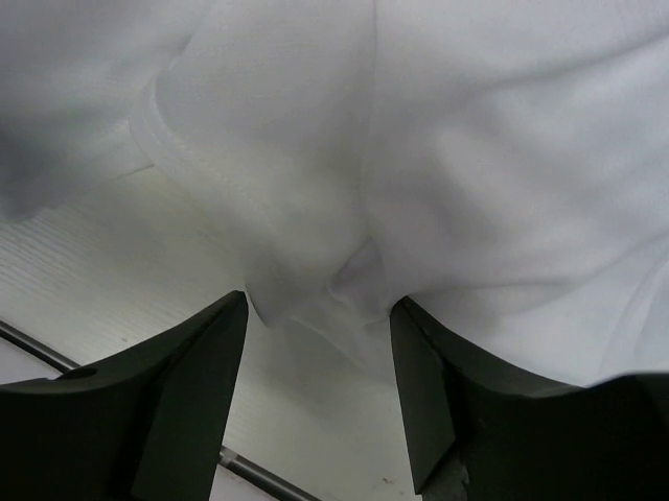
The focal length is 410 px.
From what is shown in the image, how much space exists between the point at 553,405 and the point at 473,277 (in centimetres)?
11.1

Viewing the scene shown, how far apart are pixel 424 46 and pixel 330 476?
0.22 m

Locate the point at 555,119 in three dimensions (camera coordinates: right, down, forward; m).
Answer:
(0.069, -0.043, 0.127)

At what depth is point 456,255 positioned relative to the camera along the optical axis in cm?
14.8

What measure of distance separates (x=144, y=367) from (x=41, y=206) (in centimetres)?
14.1

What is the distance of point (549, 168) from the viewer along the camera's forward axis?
133mm

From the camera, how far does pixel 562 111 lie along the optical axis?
12.6 cm

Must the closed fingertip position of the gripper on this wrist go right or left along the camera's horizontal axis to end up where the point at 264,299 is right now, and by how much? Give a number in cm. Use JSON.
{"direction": "left", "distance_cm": 2.3}

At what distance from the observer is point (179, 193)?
6.42 inches

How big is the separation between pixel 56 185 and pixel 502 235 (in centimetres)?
17.9

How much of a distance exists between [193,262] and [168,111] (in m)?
0.06

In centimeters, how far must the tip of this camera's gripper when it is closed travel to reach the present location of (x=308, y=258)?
1.8

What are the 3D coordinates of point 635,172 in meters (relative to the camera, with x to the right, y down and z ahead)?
(0.096, -0.027, 0.130)

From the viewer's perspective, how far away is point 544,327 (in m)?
0.16

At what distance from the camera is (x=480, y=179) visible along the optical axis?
0.447 feet

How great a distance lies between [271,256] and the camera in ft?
0.53

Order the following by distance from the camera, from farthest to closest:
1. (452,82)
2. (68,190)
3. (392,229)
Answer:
(68,190) → (392,229) → (452,82)

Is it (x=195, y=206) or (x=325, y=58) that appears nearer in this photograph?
(x=325, y=58)

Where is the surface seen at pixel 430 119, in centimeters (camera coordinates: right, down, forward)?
(3.1, -4.4, 13.1)

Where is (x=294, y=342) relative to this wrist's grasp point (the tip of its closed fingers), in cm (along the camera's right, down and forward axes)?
(-1.2, 2.3, 3.9)

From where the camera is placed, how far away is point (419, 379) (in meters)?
0.10

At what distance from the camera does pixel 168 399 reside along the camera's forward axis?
8.0 centimetres

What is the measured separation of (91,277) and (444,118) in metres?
0.17

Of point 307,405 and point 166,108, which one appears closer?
point 166,108

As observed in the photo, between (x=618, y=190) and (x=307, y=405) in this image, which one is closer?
(x=618, y=190)

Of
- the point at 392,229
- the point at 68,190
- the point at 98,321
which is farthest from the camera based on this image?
the point at 98,321

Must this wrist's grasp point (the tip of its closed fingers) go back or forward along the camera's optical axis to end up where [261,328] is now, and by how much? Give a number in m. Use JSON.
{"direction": "forward", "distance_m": 0.038}
